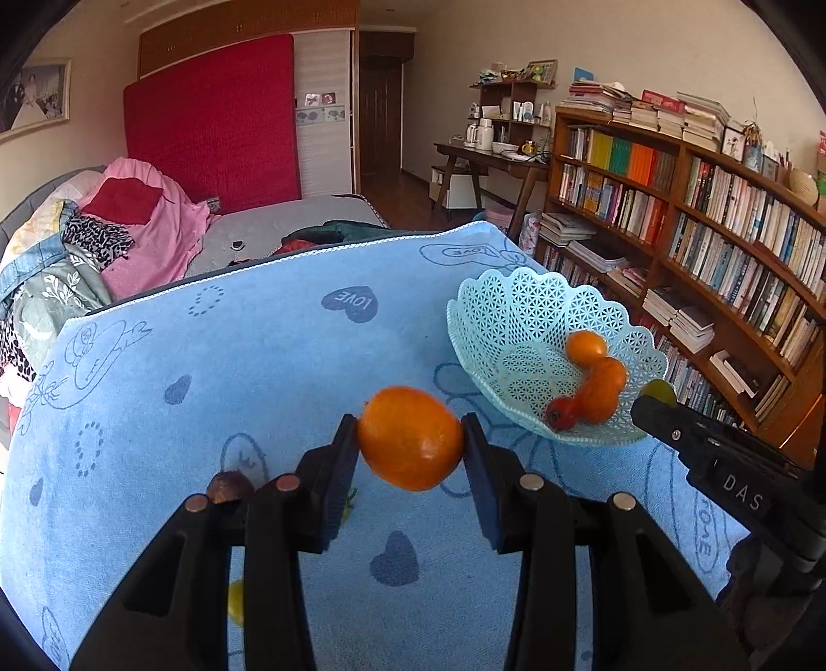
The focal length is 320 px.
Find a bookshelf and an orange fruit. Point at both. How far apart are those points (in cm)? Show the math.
Bookshelf: at (658, 250), depth ≈ 98.7 cm
Orange fruit: at (411, 441), depth ≈ 9.9 cm
Offset in the image plane ≈ 112.1 cm
Depth offset = 98.7 - 9.9 = 88.8 cm
Distance = sqrt(offset in the image plane^2 + depth offset^2) = sqrt(112.1^2 + 88.8^2) = 143.0 cm
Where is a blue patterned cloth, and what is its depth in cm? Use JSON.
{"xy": [233, 369], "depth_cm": 27.5}
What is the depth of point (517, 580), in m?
0.149
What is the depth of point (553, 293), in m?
0.322
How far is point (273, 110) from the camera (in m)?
2.073
